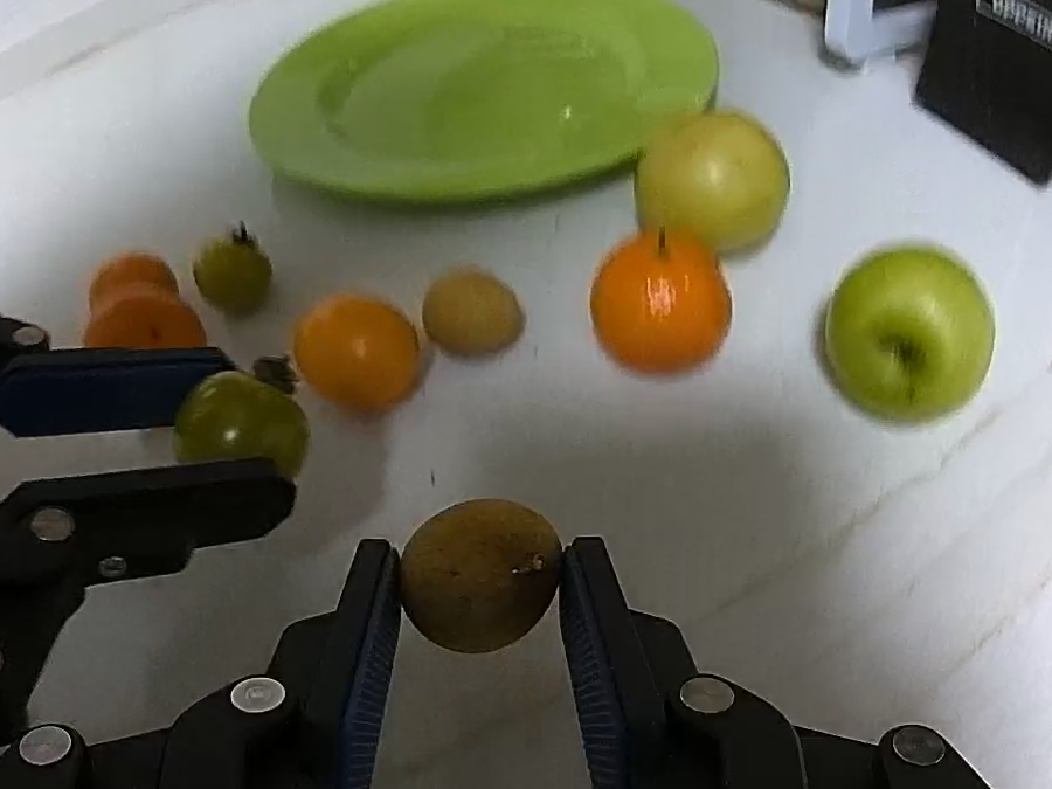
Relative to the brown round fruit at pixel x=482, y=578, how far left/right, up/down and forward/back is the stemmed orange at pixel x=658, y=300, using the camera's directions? 1.9 inches to the right / 2.0 inches up / 3.1 inches forward
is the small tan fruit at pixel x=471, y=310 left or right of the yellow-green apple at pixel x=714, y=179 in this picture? Left
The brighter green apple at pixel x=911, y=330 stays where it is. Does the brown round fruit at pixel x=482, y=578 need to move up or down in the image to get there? Up
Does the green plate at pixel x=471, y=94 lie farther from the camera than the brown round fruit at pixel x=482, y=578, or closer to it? Farther
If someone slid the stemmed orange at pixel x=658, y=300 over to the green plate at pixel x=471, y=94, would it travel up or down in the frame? Up
